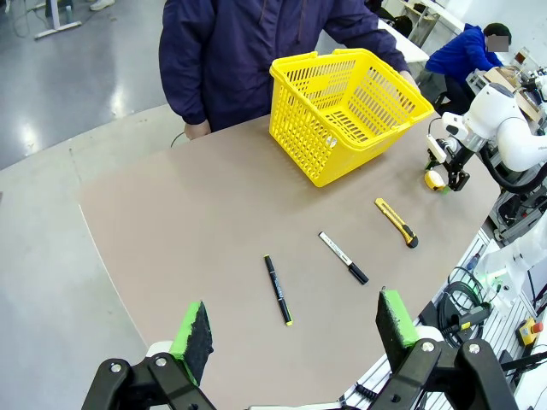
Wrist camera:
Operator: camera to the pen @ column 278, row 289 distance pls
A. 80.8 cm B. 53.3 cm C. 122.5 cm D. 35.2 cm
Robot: B. 53.3 cm
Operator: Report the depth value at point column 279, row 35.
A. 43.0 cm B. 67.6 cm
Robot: B. 67.6 cm
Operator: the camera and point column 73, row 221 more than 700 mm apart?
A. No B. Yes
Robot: B. Yes
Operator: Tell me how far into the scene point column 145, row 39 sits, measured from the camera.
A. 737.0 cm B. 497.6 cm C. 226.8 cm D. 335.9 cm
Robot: C. 226.8 cm
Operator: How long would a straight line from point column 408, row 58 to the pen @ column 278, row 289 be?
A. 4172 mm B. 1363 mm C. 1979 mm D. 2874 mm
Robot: B. 1363 mm
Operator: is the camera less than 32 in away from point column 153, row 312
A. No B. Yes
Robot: B. Yes
